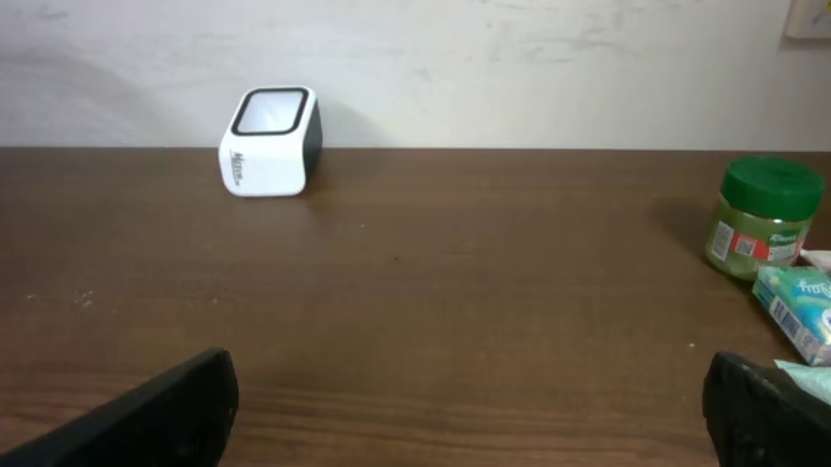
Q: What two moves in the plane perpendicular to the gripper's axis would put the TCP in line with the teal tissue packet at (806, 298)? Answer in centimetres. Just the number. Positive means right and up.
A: 22.2, -11.7
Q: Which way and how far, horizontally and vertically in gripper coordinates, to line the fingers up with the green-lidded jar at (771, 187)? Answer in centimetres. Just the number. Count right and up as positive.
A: 22.1, -6.5
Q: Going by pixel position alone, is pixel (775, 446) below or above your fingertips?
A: below
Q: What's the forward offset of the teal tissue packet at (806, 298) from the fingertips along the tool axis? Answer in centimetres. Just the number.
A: 18.7
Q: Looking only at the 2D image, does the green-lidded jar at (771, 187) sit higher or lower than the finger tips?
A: higher
